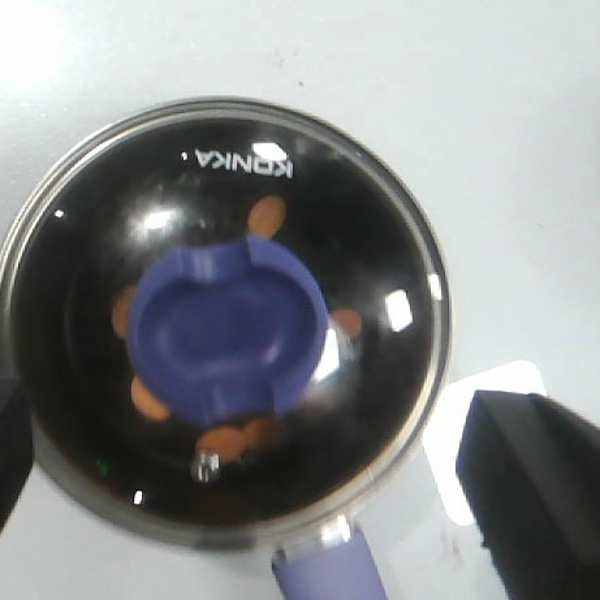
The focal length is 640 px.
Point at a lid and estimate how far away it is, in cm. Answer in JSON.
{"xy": [216, 253], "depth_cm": 20.1}
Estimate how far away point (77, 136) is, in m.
0.336
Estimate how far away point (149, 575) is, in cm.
32.9
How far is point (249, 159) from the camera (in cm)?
24.4
